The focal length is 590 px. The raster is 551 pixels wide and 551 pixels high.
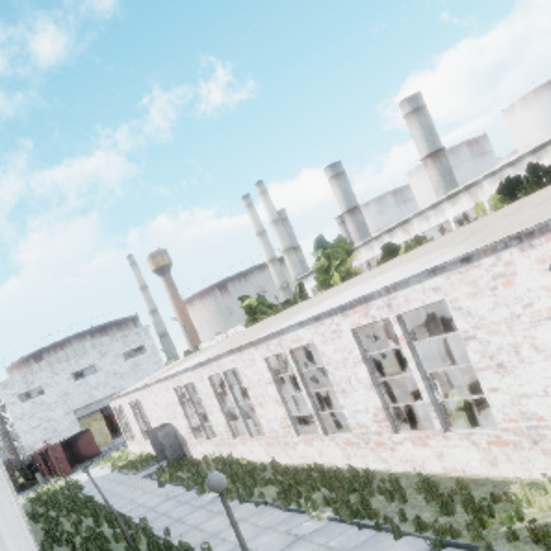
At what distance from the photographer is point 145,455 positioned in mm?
40668

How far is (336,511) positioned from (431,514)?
2.67 meters

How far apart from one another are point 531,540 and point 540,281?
4624 millimetres

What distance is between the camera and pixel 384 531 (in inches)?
505

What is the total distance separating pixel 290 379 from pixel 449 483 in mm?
32688

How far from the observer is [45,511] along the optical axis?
34.4 metres

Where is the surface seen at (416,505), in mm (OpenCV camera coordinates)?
(3283, 5486, 13716)

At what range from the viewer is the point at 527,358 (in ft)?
40.0

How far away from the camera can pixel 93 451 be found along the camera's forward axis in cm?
5711

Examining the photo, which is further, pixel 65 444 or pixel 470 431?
pixel 65 444

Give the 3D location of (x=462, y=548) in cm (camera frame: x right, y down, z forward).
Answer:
(344, 510, 1076)

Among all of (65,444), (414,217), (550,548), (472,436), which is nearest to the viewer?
(550,548)

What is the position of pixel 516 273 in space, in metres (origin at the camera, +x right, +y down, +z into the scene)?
(4.45, 0.10, 11.90)

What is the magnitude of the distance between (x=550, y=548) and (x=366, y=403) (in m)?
8.10

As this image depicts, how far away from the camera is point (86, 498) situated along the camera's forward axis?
3223cm

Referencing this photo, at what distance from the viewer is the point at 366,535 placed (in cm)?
1301

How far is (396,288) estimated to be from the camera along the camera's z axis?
1474 cm

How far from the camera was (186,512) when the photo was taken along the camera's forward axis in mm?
21045

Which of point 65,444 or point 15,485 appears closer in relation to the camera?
point 15,485

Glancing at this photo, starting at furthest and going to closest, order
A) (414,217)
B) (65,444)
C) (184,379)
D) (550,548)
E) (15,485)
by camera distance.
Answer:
(414,217)
(65,444)
(15,485)
(184,379)
(550,548)

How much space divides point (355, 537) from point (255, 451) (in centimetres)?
1242

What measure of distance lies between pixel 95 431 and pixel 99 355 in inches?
351

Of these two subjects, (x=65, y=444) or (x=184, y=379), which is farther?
(x=65, y=444)
